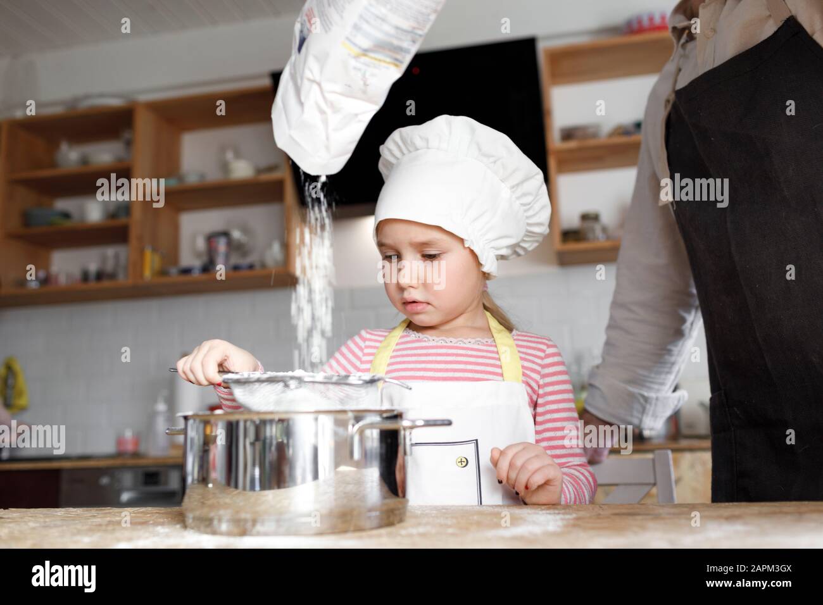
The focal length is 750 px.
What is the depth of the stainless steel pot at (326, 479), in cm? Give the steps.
Edges: (182, 428), (450, 424)
Real size ≈ 19.2 cm
Size in the image = sqrt((450 - 182)^2 + (428 - 424)^2) = 268 px
Depth = focal length * real size / size in the image = 750 * 19.2 / 268 = 53.7 cm
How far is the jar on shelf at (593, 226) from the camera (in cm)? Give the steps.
Edges: (593, 211), (593, 242)
Real size ≈ 11.3 cm
Size in the image = 242 - 211 = 31 px
Depth = focal length * real size / size in the image = 750 * 11.3 / 31 = 273.4 cm
